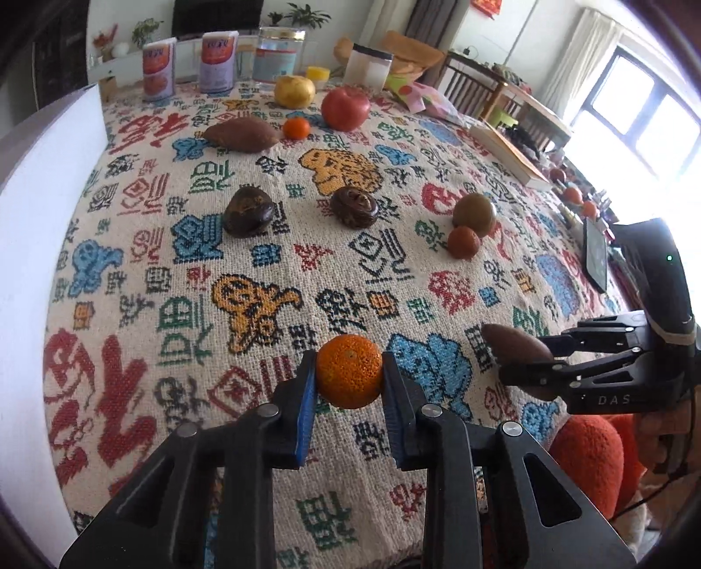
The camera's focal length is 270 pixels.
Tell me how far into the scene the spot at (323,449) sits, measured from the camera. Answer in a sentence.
Looking through the camera, the spot at (323,449) is about 13.4 centimeters away.
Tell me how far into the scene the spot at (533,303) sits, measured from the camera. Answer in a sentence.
Looking through the camera, the spot at (533,303) is about 24.8 centimeters away.
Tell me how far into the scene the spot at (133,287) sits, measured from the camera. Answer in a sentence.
Looking through the camera, the spot at (133,287) is about 14.9 centimeters away.
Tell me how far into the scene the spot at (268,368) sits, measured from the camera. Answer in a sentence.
Looking through the camera, the spot at (268,368) is about 15.1 centimeters away.
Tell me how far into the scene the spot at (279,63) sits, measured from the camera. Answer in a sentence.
Looking through the camera, the spot at (279,63) is about 33.6 centimeters away.
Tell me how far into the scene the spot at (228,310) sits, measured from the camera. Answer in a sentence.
Looking through the camera, the spot at (228,310) is about 16.4 centimeters away.
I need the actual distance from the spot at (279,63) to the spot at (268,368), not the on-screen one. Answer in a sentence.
The distance from the spot at (279,63) to the spot at (268,368) is 48.3 centimeters.
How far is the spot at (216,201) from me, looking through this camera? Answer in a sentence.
The image puts the spot at (216,201) at a depth of 20.9 centimeters.
